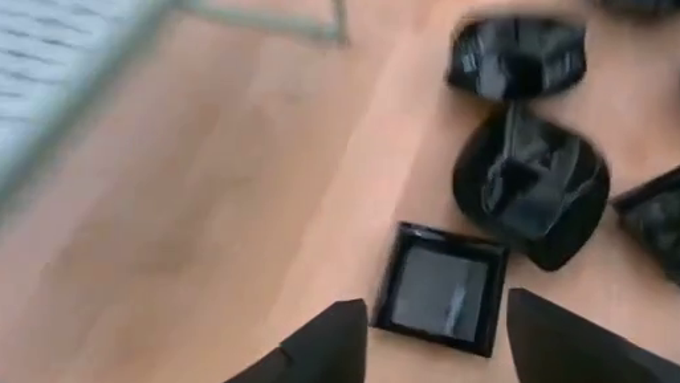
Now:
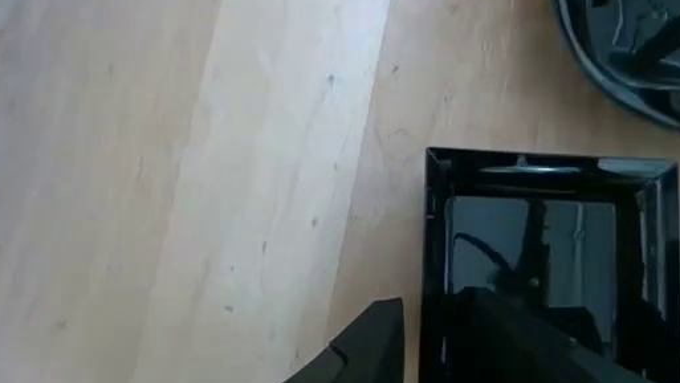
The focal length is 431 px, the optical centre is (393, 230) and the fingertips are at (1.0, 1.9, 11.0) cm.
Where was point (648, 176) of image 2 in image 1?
[497, 251]
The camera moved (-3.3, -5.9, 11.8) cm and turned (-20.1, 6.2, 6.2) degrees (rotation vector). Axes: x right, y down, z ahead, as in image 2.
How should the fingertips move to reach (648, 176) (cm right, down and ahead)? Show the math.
In image 1: (497, 251)
Lens distortion: small
Corrected for the turn = (497, 251) rotated by (20.1, -6.2, -6.2) degrees = (446, 88)
Disparity in x = 446 − 648 = -202 px
Pixels from centre = 446 − 393 = 53 px
Depth = (focal length × move right − pixels from centre × move ahead) / disparity = (431 × (-3.3) − 53 × 11.8) / (-202) = (-1422.3 − 625.4) / (-202) = -2047.7 / (-202) = 10.1 cm
Right of the camera = (x − centre x) × depth / focal length = (648 − 393) × 10.1 / 431 = 6.0 cm
Down from the camera = (y − centre y) × depth / focal length = (176 − 230) × 10.1 / 431 = -1.3 cm
From the fingertips = (right, down, depth) − fingertips = (6.0, -1.3, 10.1) − (1.0, 1.9, 11.0) = (5.0, -3.2, -0.9) cm
Between the fingers? no
